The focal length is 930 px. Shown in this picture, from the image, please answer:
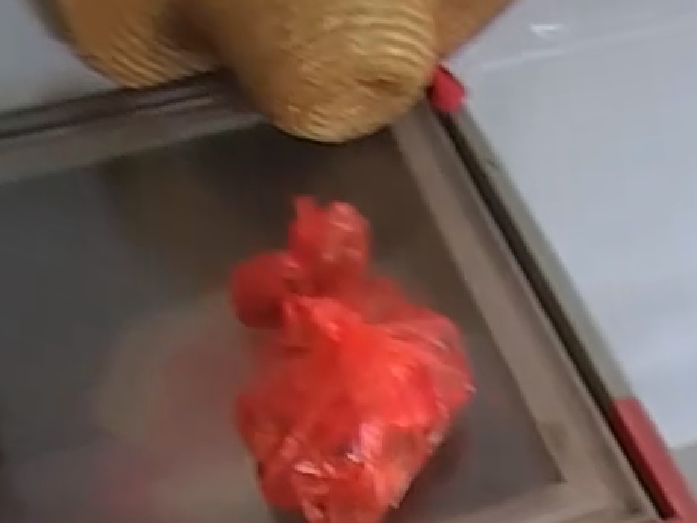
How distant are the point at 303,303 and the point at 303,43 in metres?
0.22

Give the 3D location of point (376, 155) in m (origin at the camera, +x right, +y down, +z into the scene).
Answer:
(0.022, -0.080, 0.702)

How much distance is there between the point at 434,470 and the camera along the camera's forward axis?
1.712ft

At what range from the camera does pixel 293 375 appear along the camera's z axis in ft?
1.64

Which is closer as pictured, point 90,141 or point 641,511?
point 641,511

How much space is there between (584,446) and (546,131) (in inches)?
23.99

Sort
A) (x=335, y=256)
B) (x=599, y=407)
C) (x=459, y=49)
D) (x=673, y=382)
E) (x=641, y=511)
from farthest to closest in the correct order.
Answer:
1. (x=673, y=382)
2. (x=459, y=49)
3. (x=335, y=256)
4. (x=599, y=407)
5. (x=641, y=511)

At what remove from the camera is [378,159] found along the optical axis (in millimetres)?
695

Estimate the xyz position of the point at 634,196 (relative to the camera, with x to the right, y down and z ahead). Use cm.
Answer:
(36.6, -8.4, 116.0)

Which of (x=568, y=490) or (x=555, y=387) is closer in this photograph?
(x=568, y=490)

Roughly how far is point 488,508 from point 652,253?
0.82 m

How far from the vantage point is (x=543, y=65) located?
0.96 metres

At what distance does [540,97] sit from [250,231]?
41.1 cm

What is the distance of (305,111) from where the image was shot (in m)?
0.66

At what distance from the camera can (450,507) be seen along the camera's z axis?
0.50m

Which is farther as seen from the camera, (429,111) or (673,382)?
(673,382)

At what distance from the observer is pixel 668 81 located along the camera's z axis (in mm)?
1009

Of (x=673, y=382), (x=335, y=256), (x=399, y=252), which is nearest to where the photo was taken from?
(x=335, y=256)

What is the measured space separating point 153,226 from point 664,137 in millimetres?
632

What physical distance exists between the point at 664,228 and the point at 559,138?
9.50 inches

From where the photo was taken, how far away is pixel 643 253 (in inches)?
48.26

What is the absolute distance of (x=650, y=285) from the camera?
4.135 feet

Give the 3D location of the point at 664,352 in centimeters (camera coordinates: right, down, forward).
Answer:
(47.1, 13.5, 133.5)
